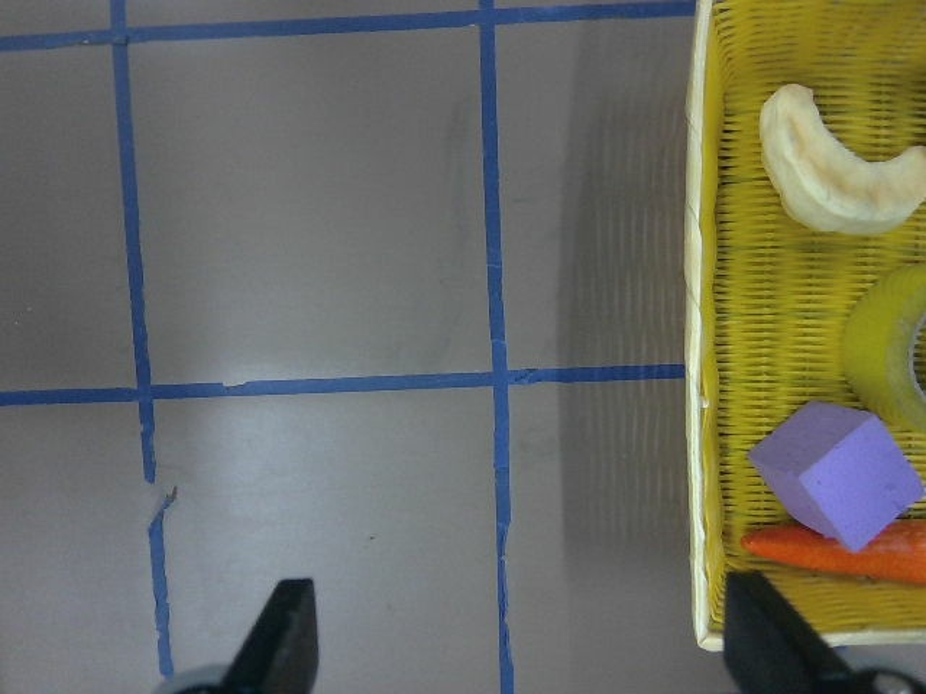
How long is a straight line from the fingertips to the tape? 0.354 m
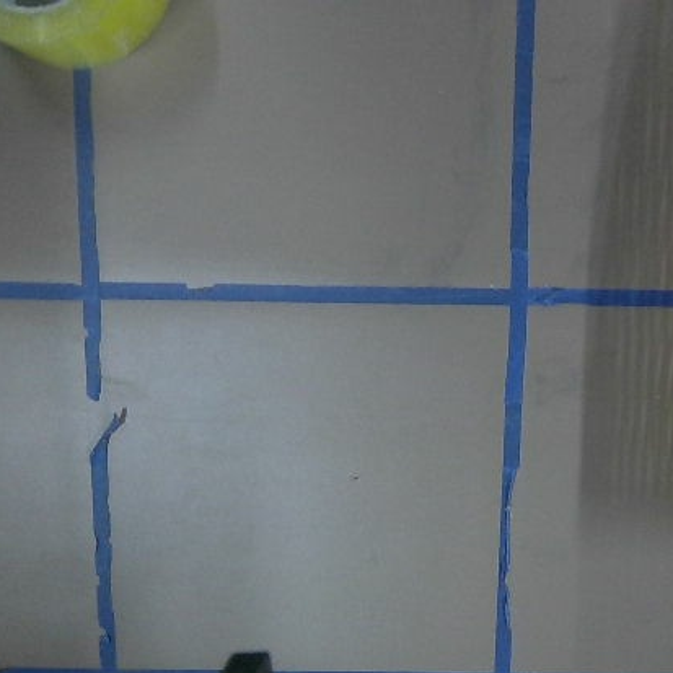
How long is a straight line from the fingertips to the tape at (67, 33)? 0.373 m
